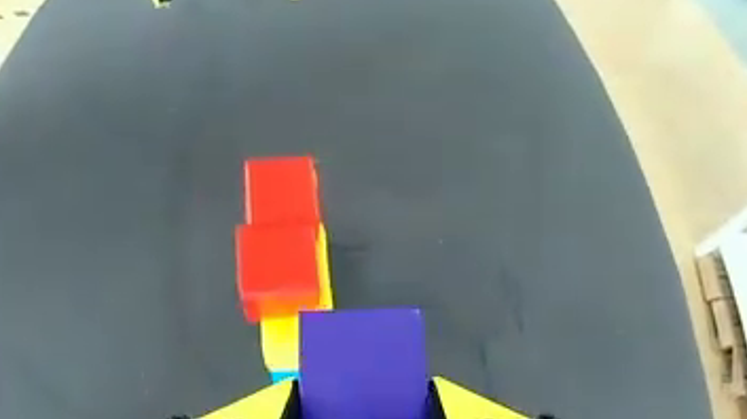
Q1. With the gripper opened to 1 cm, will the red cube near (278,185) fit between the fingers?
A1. Nope

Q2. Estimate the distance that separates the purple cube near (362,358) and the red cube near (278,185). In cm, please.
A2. About 10.5 cm.

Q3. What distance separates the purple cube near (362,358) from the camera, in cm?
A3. It's about 9.4 cm away.

